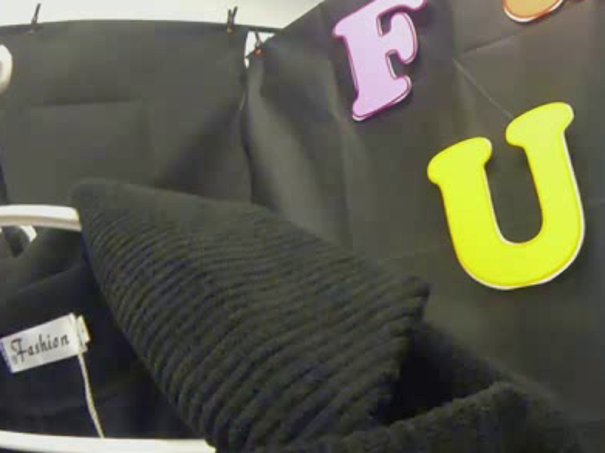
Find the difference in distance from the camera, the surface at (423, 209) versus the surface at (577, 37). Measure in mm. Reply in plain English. Looks like 233 millimetres.
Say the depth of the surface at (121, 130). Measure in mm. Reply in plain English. 1454 millimetres from the camera.
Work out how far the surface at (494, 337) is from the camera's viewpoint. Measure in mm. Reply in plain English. It's 746 millimetres away.
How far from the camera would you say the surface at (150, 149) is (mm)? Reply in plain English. 1506 millimetres.
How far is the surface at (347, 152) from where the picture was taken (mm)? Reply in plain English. Close to 1135 millimetres.
